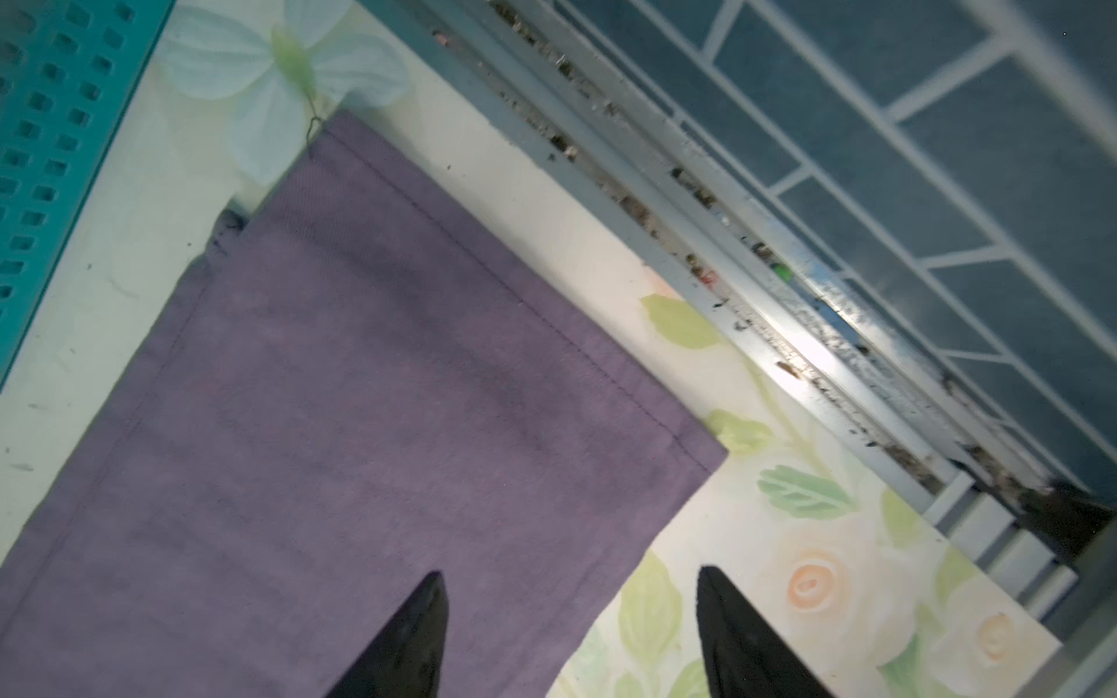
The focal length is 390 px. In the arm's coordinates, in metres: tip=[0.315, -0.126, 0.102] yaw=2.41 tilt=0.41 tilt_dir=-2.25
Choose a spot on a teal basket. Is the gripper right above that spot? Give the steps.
Teal basket: at (95, 78)
Spot straight below the gripper: (569, 460)
Gap right in the picture ~ -0.194 m
Gap up in the picture ~ 0.152 m
Picture right, in the arm's axes = (cos(yaw), sin(yaw)) = (cos(2.41), sin(2.41)) = (-0.744, 0.668)
Picture up, in the arm's axes = (-sin(yaw), cos(yaw)) = (-0.668, -0.744)
Move = gap right * picture right + gap up * picture up = -0.194 * (-0.744, 0.668) + 0.152 * (-0.668, -0.744) = (0.043, -0.243) m
Goal = tip + move = (0.315, -0.126) + (0.043, -0.243) = (0.358, -0.369) m
Distance to move = sqrt(0.043**2 + (-0.243)**2) = 0.247 m
Lined up (within 0.02 m)? 0.247 >= 0.02, so no
